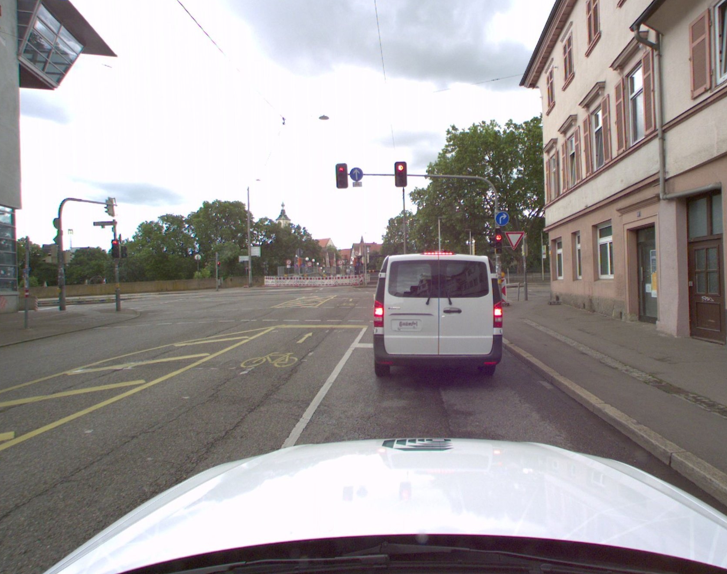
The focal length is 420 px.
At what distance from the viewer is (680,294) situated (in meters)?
8.49

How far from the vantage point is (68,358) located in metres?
9.16

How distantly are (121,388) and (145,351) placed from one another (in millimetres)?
3299

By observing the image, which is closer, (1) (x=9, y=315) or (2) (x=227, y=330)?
(2) (x=227, y=330)

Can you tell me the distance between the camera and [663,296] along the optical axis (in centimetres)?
901

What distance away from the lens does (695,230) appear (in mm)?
8227

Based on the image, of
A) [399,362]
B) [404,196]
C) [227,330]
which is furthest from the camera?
[404,196]

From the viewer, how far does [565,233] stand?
16110 mm

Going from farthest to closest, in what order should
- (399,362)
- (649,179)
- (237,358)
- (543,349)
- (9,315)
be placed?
(9,315) > (649,179) > (237,358) > (543,349) > (399,362)

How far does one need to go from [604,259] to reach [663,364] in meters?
7.95

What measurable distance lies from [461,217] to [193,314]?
29.3 m

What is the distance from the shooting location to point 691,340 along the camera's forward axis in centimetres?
799

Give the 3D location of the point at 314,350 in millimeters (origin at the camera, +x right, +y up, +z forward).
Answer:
(-957, -1290, 8879)

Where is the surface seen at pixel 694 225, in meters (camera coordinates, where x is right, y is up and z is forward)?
(7.18, 1.31, 8.29)

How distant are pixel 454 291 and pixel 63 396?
5351 mm

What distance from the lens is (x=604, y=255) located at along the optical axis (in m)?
13.3

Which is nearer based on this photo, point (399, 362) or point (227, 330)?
point (399, 362)

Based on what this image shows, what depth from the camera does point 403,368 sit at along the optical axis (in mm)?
5756

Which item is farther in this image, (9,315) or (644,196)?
(9,315)

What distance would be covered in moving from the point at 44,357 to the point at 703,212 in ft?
45.9

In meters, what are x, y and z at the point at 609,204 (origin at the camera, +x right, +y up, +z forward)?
(7.43, 2.44, 11.80)

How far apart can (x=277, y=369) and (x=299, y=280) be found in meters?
40.9

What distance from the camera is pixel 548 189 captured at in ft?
59.8
